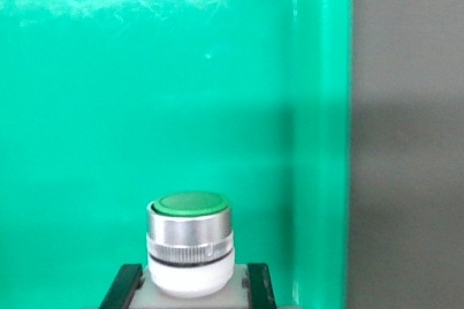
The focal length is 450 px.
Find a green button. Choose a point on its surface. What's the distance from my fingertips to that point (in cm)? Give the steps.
Where the fingertips would meet: pixel (195, 308), depth ≈ 16.4 cm
Green button: pixel (190, 203), depth ≈ 14.4 cm
Forward = object depth - fingertip depth = 14.4 - 16.4 = -2.0 cm
Right of the fingertips ≈ 0.0 cm
Down from the fingertips ≈ -4.2 cm
Distance = √(forward² + right² + down²) = √((-2.0)² + 0.0² + (-4.2)²) = 4.7 cm
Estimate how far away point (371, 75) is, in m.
0.255
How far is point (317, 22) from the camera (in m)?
0.225
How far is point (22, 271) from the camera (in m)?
0.284
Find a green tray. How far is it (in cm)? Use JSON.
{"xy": [56, 77], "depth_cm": 25.5}
